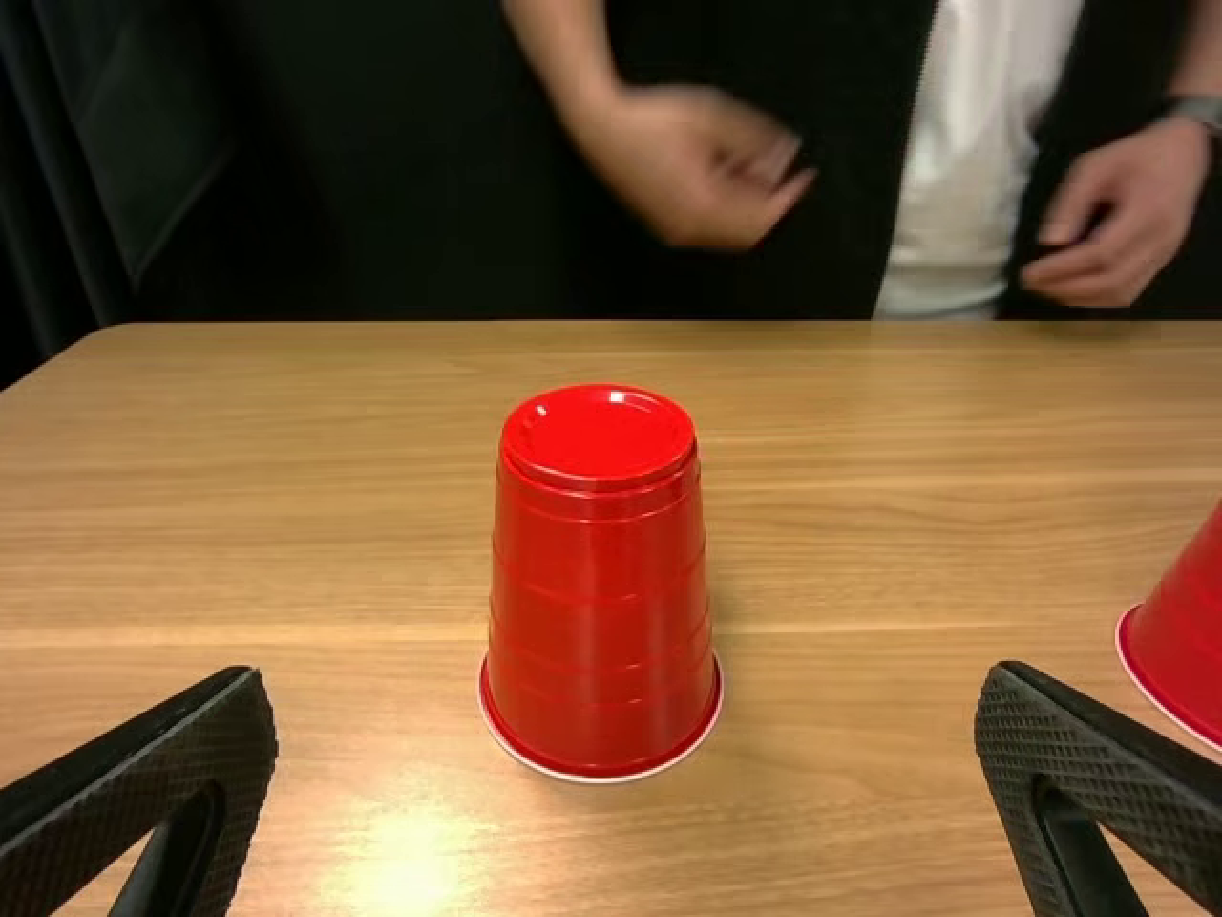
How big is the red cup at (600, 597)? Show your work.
Actual span ≈ 13.6 cm
Edge pixels: (600, 386), (600, 782)
Span in pixels = 782 - 386 = 396 px
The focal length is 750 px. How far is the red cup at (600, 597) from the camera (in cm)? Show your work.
Depth = focal length · actual span / span in pixels = 750 · 13.6 / 396 = 25.8 cm
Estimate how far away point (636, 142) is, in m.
0.49
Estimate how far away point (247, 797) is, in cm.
7.6
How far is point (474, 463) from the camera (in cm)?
42.9
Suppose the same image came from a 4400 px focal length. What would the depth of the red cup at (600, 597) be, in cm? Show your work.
Depth = focal length · actual span / span in pixels = 4400 · 13.6 / 396 = 151.1 cm
